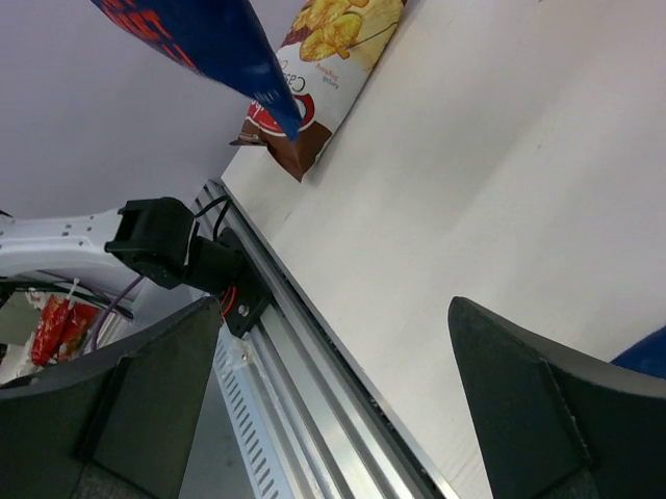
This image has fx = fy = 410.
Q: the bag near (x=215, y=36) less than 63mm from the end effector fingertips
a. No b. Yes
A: a. No
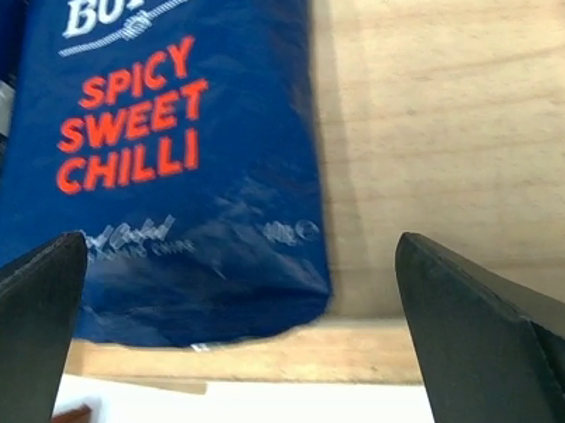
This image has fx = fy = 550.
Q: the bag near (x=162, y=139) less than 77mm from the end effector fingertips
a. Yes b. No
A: a. Yes
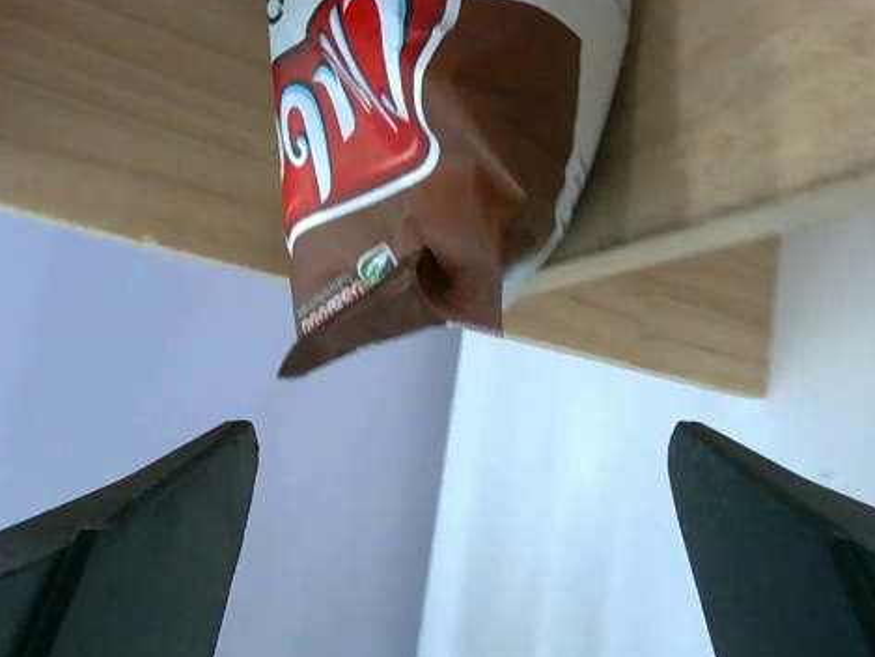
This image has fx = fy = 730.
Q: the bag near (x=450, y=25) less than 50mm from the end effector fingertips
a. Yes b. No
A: b. No
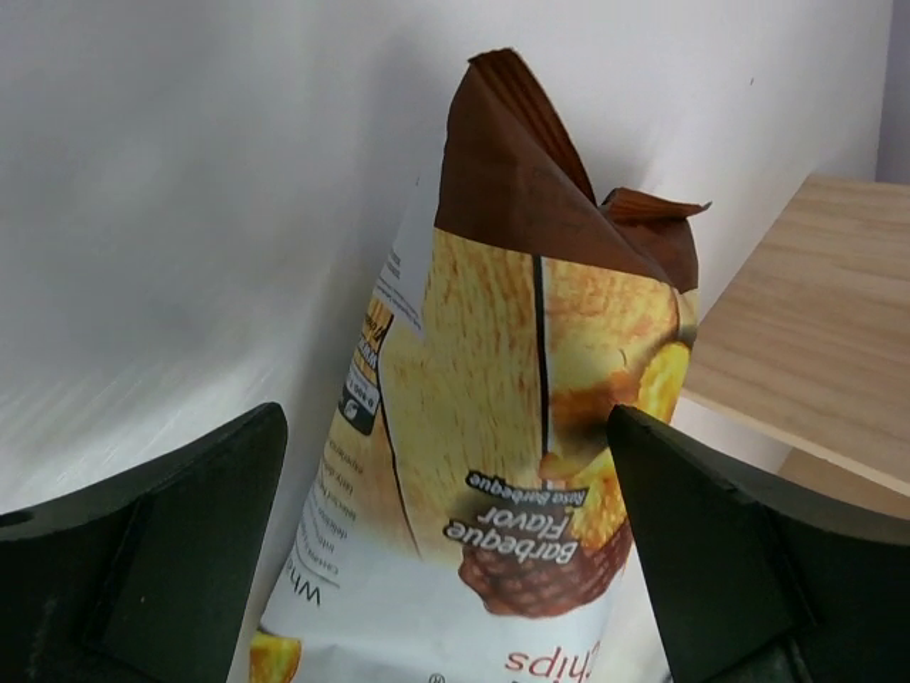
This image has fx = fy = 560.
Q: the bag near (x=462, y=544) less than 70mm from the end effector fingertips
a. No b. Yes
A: b. Yes
